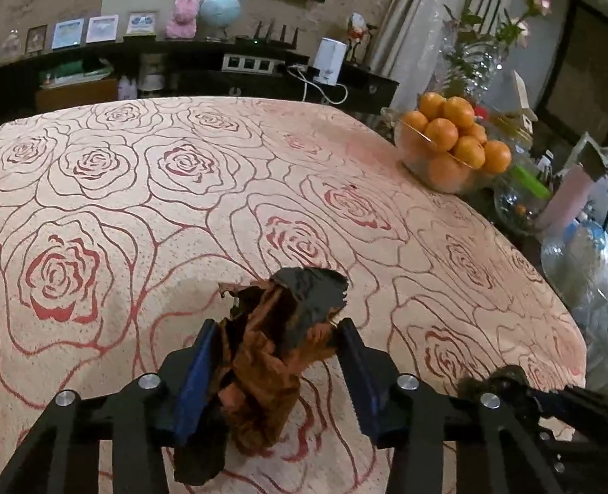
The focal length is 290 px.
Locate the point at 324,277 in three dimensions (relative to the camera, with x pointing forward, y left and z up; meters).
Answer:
(0.114, -0.008, -0.012)

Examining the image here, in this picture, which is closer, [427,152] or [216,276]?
[216,276]

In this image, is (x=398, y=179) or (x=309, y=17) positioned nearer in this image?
(x=398, y=179)

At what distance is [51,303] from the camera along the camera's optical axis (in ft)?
0.393

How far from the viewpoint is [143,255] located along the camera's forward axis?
169 millimetres

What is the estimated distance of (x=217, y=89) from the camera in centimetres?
104.2

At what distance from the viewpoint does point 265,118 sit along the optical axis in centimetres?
42.9

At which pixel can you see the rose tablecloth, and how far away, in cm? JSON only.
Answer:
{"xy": [86, 224], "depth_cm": 17.1}

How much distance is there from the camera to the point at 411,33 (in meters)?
1.484

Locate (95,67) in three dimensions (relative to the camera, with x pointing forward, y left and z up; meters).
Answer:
(0.801, 0.818, 0.746)

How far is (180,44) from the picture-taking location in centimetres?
87.8

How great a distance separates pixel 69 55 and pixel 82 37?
9.0cm

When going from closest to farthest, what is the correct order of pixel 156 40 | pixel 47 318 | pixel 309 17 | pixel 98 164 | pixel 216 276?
1. pixel 47 318
2. pixel 216 276
3. pixel 98 164
4. pixel 156 40
5. pixel 309 17

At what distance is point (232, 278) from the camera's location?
0.180 metres

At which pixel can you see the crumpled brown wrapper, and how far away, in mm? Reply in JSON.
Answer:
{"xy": [266, 366], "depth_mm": 100}

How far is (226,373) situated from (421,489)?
0.085 meters

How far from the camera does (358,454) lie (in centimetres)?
11.9

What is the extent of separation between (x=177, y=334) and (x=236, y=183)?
163 mm

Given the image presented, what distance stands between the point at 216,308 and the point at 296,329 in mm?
74
